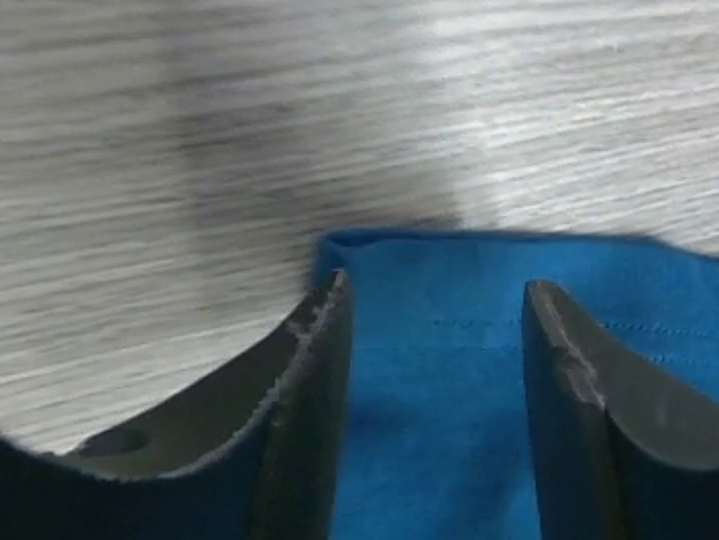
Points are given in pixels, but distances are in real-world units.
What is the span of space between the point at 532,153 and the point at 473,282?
2.8 centimetres

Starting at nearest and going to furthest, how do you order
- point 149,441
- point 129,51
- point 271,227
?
point 149,441, point 129,51, point 271,227

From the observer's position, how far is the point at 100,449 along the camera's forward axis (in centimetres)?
7.7

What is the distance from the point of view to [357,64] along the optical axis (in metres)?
0.139

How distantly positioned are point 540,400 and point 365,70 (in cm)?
6.4

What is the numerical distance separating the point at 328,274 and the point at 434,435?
0.130 feet

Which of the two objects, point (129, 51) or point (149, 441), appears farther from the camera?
point (129, 51)

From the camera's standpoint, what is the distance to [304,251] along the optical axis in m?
0.153

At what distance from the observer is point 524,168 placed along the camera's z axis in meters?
0.158

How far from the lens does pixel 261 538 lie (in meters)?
0.078

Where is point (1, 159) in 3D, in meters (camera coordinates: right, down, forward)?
(-0.055, -0.017, 0.130)

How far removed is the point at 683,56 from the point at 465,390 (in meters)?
0.083

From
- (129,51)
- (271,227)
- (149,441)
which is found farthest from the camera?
(271,227)

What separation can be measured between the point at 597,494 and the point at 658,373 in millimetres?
23

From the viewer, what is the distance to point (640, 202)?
0.170 m

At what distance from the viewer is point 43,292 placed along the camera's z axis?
0.142 m

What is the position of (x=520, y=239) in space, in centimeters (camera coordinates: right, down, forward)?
(3.4, -0.6, 16.4)

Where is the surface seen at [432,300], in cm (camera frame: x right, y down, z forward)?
(1.5, 0.6, 15.9)

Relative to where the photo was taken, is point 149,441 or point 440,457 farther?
point 440,457

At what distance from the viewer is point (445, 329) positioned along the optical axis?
0.530ft

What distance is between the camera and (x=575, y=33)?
0.148 metres

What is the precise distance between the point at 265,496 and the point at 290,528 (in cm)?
1.4

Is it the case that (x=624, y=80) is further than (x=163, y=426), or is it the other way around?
(x=624, y=80)
